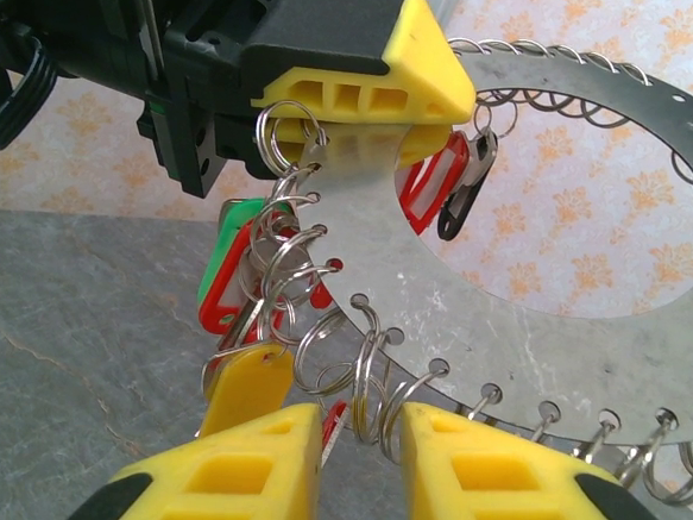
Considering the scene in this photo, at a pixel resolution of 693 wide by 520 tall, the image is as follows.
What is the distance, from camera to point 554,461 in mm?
67

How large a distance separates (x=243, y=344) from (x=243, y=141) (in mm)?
63

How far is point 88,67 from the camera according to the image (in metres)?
0.14

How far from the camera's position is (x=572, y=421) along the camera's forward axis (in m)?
0.09

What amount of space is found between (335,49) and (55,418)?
0.32 meters

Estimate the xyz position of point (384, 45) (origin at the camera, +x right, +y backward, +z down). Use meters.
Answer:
(0.010, -0.122, -0.057)

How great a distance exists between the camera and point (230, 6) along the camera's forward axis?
12.9 centimetres

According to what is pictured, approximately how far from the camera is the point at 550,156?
64.8cm

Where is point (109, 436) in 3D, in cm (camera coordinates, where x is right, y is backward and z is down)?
(-16.2, -32.4, 12.0)

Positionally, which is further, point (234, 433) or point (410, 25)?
point (410, 25)

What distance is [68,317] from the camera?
15.85 inches

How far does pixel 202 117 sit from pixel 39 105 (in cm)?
4.7

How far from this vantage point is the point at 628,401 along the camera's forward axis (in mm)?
91

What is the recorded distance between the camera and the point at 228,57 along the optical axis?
0.388ft

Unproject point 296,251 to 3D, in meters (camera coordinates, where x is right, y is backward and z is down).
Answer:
(-0.012, -0.116, -0.002)

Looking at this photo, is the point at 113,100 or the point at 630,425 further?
the point at 113,100

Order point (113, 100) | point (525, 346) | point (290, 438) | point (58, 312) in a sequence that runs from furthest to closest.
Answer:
point (113, 100)
point (58, 312)
point (525, 346)
point (290, 438)

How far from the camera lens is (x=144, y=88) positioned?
137 millimetres

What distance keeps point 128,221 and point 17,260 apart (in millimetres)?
150

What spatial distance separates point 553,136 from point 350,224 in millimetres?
627

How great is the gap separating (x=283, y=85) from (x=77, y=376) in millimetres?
324

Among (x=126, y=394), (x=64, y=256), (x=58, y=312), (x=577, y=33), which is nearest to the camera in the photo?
(x=126, y=394)

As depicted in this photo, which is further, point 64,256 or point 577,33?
point 577,33
